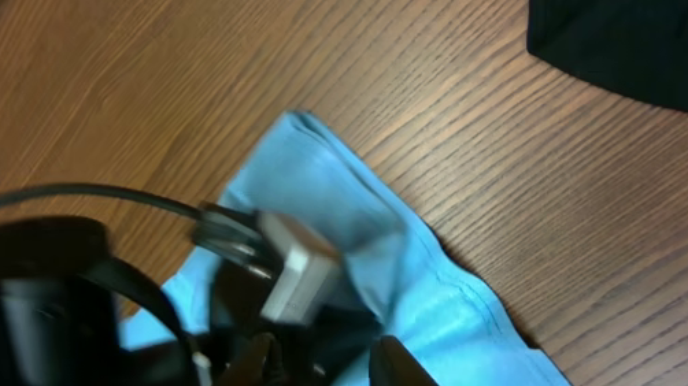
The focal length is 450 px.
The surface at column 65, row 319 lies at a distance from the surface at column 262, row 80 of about 0.240 metres.
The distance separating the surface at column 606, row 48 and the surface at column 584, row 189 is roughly 0.084 metres.
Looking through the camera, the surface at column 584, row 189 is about 0.281 metres away.
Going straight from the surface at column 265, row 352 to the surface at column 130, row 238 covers 0.370 metres.
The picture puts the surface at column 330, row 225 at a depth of 0.337 metres.
